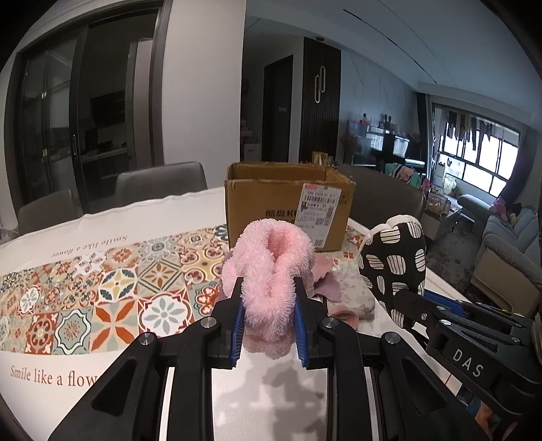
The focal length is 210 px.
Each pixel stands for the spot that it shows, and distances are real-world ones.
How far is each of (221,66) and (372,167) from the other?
3016mm

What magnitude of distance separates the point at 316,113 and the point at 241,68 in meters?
1.554

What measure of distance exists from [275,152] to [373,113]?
6.142 ft

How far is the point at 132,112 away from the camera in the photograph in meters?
1.195

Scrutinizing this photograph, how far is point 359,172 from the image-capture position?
636 millimetres

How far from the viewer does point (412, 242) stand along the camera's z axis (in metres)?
0.124

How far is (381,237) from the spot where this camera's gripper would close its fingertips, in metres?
0.094

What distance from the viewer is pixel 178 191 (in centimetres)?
72.0

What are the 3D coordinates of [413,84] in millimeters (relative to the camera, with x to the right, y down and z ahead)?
(3004, -3029, 2692)

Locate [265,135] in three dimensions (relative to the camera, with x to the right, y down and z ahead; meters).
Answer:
(-0.061, -1.693, 3.436)

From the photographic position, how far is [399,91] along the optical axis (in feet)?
9.274

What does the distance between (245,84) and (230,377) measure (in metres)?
4.493

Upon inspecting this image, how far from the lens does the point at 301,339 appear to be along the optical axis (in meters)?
0.075

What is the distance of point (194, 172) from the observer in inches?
29.14

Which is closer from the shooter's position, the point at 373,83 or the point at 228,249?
the point at 228,249

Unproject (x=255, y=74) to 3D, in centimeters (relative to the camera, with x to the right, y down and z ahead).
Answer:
(-24.8, -292.6, 308.8)

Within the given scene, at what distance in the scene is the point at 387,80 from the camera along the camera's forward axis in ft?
8.595

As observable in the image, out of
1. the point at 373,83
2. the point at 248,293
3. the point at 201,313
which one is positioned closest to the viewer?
the point at 248,293

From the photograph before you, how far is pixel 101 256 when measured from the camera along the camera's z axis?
0.367 meters

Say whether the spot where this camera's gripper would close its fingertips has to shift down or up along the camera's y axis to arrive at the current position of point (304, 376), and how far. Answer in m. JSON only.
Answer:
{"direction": "down", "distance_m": 0.134}

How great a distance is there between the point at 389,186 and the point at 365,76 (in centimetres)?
326.9

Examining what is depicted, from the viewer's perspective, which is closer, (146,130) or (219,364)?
(219,364)

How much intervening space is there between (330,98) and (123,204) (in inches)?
113.11

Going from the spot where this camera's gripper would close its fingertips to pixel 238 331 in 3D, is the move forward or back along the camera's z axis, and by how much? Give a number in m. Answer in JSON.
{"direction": "back", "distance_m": 0.051}

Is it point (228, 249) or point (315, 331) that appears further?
point (228, 249)

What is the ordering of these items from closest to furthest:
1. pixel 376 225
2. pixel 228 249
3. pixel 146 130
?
1. pixel 228 249
2. pixel 376 225
3. pixel 146 130

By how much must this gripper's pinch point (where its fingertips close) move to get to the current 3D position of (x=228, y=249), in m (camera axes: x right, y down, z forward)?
(-0.082, 0.003, 0.295)
